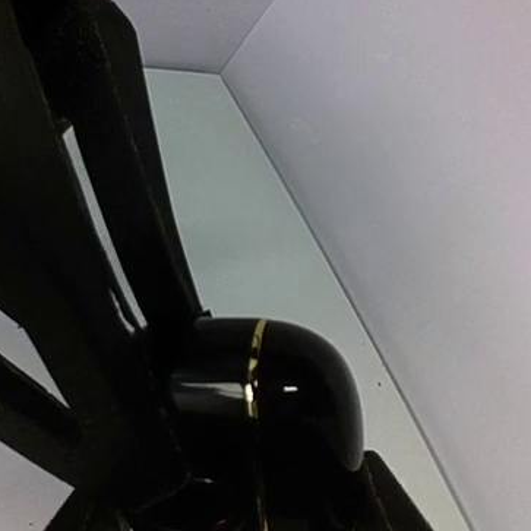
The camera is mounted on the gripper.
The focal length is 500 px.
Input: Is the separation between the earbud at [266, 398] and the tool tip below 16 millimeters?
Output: no
